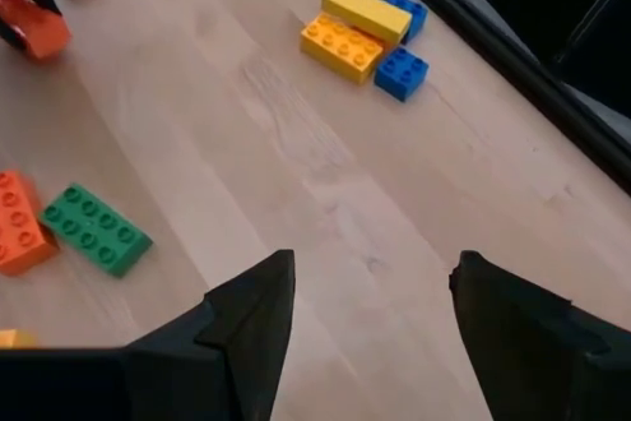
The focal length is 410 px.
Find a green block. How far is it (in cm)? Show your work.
Position in the image: (83, 221)
Edges: (56, 200), (136, 261)
Apparent size = √((136 - 56)² + (261 - 200)²) = 101 px
Physical size ≈ 6.7 cm
Depth = focal length × physical size / apparent size = 410 × 6.7 / 101 = 27.2 cm
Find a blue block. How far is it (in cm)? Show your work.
Position in the image: (400, 75)
Edges: (388, 92), (412, 55)
Apparent size = √((412 - 388)² + (92 - 55)²) = 44 px
Physical size ≈ 3.7 cm
Depth = focal length × physical size / apparent size = 410 × 3.7 / 44 = 34.5 cm
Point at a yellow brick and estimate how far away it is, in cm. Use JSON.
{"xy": [366, 12], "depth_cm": 33.6}
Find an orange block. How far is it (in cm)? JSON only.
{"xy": [3, 202], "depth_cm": 26.4}
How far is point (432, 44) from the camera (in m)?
0.377
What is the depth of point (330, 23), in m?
0.351
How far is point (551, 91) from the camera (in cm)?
34.3
